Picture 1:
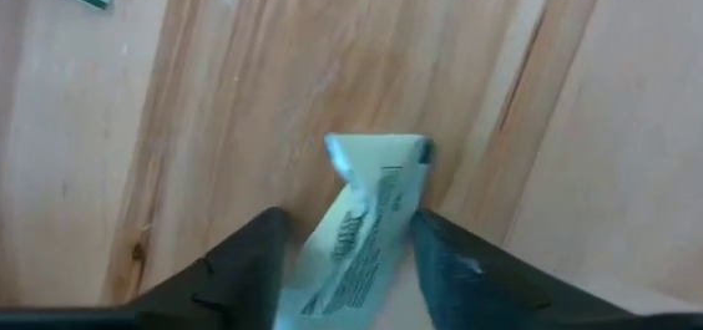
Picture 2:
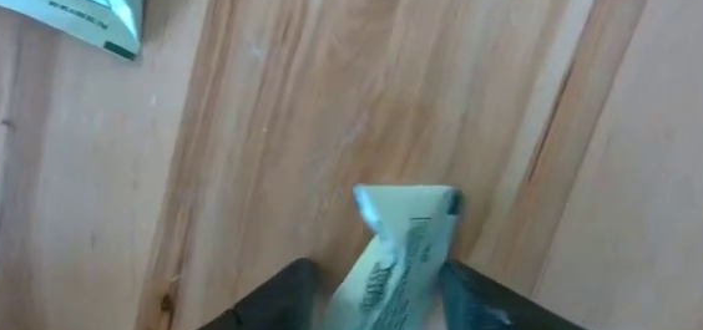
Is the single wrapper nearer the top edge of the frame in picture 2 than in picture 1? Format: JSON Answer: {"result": "no"}
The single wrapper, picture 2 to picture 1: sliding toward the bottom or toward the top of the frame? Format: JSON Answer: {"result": "toward the top"}
